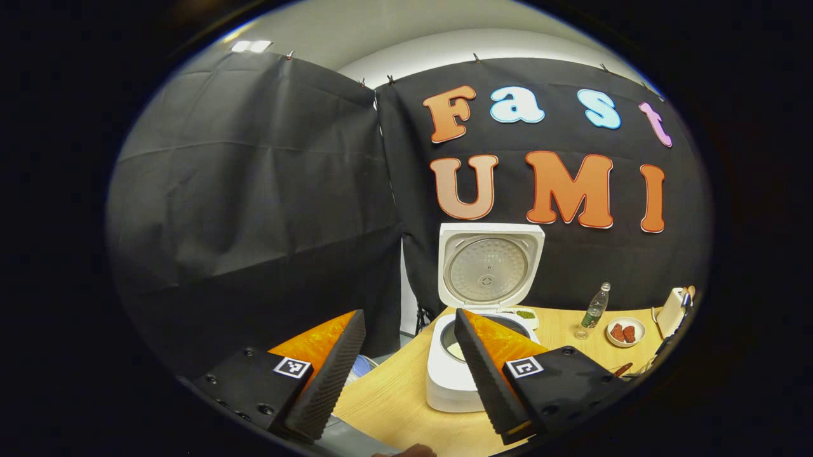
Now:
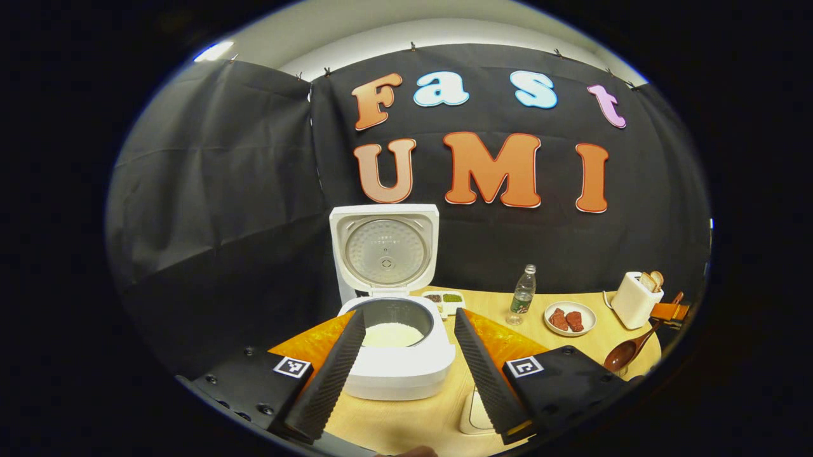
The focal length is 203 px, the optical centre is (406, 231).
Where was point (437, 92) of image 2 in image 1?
[513, 109]
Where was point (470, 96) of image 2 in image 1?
[546, 114]
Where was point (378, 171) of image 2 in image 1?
[456, 186]
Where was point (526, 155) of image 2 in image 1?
[601, 177]
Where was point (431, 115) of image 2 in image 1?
[509, 131]
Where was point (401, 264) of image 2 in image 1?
[499, 282]
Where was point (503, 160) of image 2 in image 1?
[581, 180]
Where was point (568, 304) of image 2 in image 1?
[625, 319]
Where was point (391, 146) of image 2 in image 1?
[472, 161]
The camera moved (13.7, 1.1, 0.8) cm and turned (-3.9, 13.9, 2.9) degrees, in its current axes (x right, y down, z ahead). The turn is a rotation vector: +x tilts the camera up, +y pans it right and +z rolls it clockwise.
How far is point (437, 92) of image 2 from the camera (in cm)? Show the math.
Match in image 1: (513, 109)
Lens distortion: too large to triangulate
Depth ≈ 66.2 cm
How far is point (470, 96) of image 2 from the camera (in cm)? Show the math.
Match in image 1: (546, 114)
Lens distortion: too large to triangulate
Depth ≈ 60.2 cm
